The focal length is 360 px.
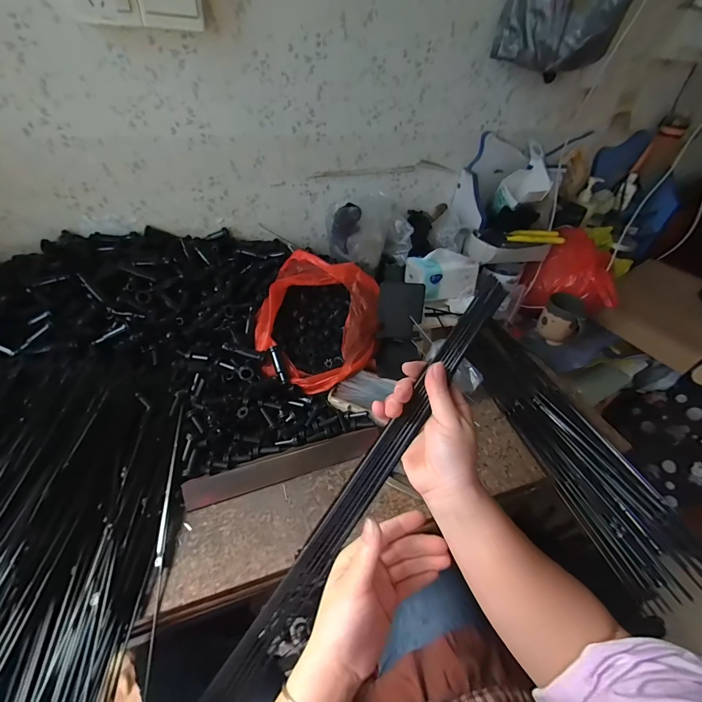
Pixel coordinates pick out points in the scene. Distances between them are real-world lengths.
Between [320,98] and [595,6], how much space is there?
48.8cm

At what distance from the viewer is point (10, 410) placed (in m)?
0.447

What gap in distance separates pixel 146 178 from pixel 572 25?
82.4 cm

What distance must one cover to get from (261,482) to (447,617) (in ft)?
1.138

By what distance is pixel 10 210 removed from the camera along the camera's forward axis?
653 mm

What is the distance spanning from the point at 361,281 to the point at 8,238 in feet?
2.220

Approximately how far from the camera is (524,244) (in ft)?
2.800

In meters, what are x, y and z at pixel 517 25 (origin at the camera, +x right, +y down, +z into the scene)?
(0.308, -0.600, 0.660)

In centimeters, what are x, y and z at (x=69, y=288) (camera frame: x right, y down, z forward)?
(-49.6, -11.1, 62.9)

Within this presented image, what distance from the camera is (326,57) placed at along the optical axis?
25.84 inches

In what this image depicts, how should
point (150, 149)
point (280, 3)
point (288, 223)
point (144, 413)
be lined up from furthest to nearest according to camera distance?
point (288, 223)
point (150, 149)
point (280, 3)
point (144, 413)

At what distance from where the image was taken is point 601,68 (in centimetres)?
75.2

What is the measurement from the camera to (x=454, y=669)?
1.567 ft

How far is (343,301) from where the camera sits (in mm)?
690

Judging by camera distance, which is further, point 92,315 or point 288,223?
point 288,223

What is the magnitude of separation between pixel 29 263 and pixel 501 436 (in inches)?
34.80

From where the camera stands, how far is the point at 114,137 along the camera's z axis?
63.4 centimetres

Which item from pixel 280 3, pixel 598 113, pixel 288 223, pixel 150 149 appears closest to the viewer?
pixel 280 3

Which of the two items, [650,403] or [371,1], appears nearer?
[371,1]

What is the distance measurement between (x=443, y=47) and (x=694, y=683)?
0.951m

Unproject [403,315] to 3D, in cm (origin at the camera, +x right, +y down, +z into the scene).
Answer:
(9.2, -6.3, 62.8)

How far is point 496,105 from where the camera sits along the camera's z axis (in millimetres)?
818

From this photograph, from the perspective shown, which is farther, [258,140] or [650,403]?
[650,403]
